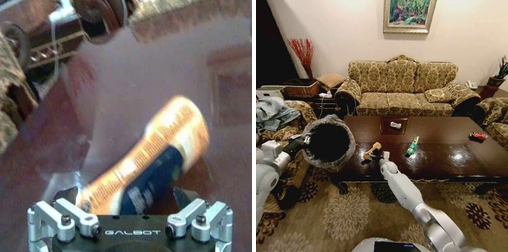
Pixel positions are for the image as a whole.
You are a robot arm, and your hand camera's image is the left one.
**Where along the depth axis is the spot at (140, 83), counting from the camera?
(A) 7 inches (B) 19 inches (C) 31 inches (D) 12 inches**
(B)

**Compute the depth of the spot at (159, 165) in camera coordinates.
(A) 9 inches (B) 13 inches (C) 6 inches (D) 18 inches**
(A)

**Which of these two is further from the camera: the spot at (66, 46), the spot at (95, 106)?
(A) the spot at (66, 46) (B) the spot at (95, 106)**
(A)

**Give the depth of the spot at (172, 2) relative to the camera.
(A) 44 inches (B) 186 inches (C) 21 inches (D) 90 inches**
(A)

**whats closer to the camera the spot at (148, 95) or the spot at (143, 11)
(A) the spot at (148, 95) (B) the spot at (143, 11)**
(A)

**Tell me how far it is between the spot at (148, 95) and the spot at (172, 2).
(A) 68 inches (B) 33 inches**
(B)

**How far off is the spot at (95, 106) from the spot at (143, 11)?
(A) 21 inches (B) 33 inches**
(B)

